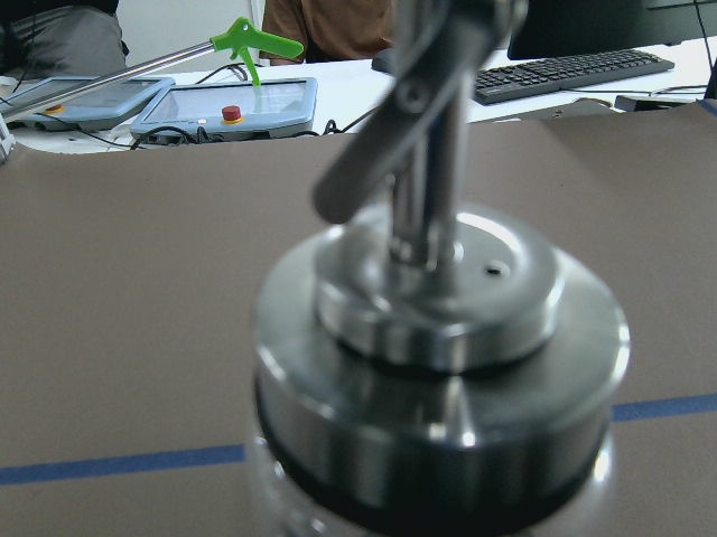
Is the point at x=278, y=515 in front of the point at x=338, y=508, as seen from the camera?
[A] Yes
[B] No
[B]
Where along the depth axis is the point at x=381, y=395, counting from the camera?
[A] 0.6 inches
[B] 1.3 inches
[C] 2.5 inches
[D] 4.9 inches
[D]
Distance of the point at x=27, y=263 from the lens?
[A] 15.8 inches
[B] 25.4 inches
[A]
